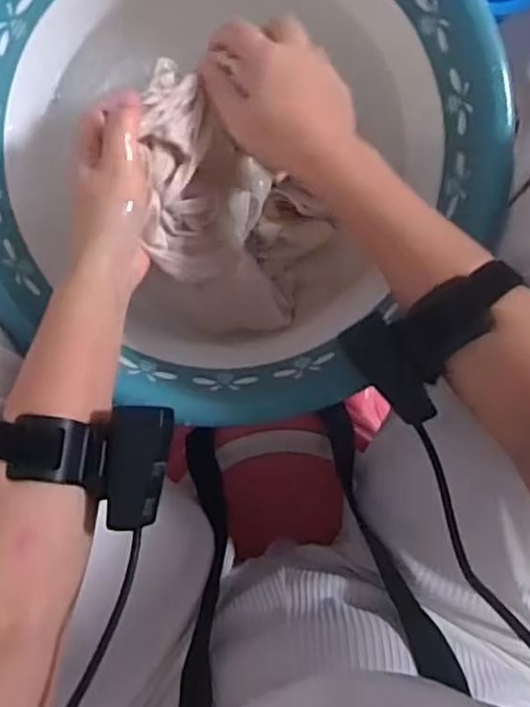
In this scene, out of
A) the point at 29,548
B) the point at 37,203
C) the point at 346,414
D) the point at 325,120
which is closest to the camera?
the point at 29,548

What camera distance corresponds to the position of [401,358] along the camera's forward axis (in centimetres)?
40.7

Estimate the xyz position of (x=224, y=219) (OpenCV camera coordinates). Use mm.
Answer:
(-30, -97, 493)

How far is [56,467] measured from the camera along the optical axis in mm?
379

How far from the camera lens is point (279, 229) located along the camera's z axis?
52.9cm

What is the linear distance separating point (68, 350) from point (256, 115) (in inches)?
7.25

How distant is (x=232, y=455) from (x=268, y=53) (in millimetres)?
320

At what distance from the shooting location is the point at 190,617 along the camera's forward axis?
477mm

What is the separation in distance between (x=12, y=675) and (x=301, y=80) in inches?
14.28

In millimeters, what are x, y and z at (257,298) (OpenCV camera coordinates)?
(-6, -44, 537)

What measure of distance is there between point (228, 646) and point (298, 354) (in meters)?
0.20

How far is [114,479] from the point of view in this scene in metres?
0.39

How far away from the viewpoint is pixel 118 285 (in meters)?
0.41

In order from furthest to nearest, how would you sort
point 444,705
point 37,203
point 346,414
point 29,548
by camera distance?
point 346,414 → point 37,203 → point 29,548 → point 444,705

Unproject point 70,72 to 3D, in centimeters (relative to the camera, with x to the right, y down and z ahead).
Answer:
(-15.1, -21.8, 51.3)

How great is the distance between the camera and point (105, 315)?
40.9cm

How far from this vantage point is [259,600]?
1.541ft

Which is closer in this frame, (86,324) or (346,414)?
(86,324)

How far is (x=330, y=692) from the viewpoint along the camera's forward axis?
0.31 m

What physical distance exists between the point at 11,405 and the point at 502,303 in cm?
27.8

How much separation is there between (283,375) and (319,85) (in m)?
0.20

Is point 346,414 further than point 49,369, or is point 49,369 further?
point 346,414

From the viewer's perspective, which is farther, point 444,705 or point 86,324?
point 86,324
